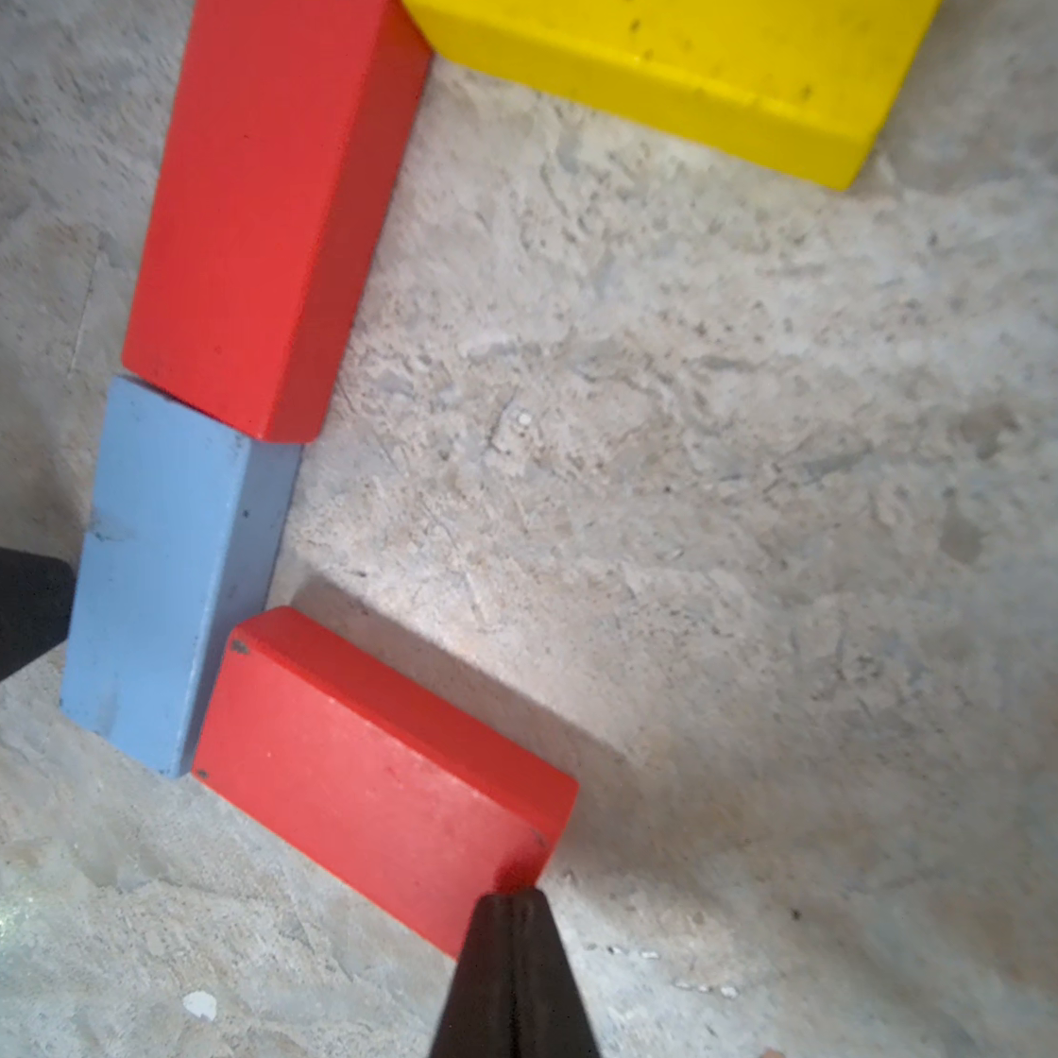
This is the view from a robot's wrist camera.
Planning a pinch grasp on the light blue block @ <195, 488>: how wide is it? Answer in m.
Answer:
about 0.03m
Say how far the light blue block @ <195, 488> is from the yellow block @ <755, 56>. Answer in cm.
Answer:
about 9cm
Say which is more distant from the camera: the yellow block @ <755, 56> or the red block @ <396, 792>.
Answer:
the red block
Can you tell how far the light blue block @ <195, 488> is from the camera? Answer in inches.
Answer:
about 4in
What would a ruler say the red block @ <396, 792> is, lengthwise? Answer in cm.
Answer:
about 6cm
